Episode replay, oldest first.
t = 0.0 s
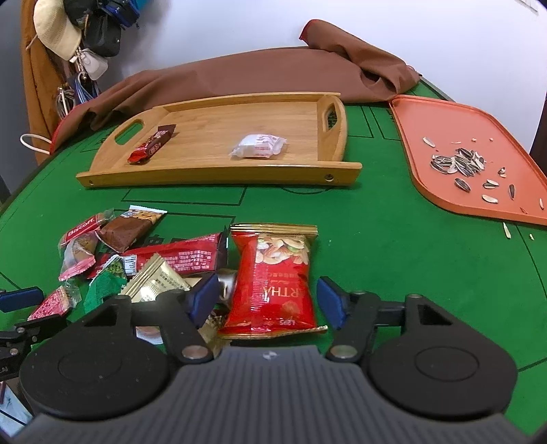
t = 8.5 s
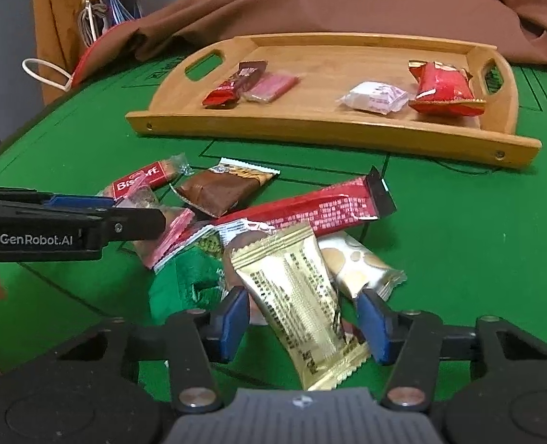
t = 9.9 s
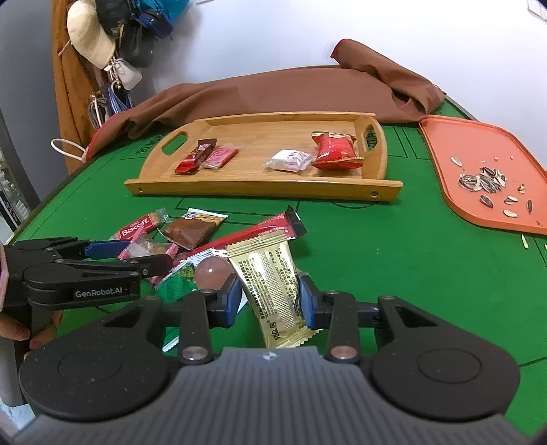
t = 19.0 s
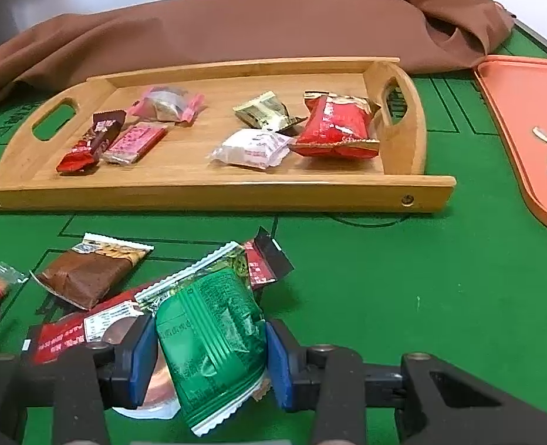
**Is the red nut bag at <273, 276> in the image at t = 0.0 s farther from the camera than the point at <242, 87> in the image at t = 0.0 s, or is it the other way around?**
the point at <242, 87> in the image at t = 0.0 s

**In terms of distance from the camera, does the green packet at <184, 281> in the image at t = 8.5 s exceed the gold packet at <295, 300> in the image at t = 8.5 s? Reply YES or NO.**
YES

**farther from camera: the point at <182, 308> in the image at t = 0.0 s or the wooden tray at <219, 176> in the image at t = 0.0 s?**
the wooden tray at <219, 176> in the image at t = 0.0 s

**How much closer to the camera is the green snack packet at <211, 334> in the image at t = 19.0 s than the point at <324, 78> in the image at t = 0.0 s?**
0.312 m

